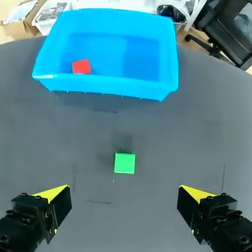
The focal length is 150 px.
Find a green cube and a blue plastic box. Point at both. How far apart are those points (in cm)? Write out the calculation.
Green cube: pixel (124, 162), depth ≈ 21.8 cm
Blue plastic box: pixel (103, 87), depth ≈ 22.6 cm
Gap across the image ≈ 12.1 cm
Depth gap = 22.6 − 21.8 = 0.8 cm
Straight-line distance = √(gap across the image² + depth gap²) = √(12.1² + 0.8²) = 12.1 cm
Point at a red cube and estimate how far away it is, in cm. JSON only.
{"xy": [80, 66], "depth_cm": 22.6}
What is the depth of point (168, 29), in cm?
21.2
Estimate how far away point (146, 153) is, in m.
0.250
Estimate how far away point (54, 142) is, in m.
0.236
